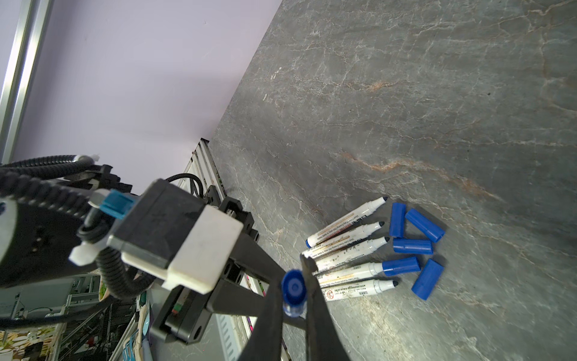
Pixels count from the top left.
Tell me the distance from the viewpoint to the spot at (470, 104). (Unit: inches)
It's 8.1 inches away.
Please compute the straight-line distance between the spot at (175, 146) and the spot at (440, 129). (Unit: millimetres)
Around 698 millimetres, point to point.
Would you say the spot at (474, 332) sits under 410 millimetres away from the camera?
yes
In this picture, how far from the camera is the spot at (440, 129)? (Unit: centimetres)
Approximately 21.9 centimetres.
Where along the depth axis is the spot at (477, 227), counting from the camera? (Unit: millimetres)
Depth: 181 millimetres.
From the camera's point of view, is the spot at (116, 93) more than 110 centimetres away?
no
